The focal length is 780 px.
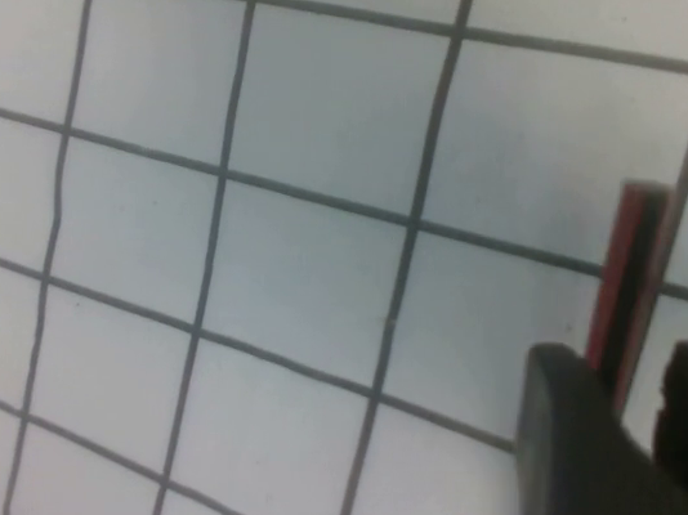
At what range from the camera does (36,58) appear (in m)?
0.299

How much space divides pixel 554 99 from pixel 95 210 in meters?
0.172

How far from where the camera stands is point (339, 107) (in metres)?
0.254

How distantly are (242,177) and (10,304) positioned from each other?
0.395 feet

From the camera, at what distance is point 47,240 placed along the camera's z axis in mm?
306

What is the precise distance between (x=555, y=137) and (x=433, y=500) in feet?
0.393

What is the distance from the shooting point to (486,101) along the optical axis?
23.6 centimetres

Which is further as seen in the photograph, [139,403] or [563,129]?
[139,403]

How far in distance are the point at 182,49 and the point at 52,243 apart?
0.095m

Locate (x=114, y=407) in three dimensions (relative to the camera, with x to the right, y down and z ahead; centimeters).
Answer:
(-8.9, 5.8, 30.1)

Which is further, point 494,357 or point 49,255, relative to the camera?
point 49,255

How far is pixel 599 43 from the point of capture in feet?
0.729

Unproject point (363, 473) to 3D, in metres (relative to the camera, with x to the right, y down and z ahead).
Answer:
(0.007, 0.072, 0.261)

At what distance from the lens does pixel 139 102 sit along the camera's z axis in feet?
0.926

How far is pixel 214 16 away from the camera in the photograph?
267 mm

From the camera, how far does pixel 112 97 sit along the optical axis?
0.941 ft

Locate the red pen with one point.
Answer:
(631, 271)

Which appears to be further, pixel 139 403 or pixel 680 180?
pixel 139 403
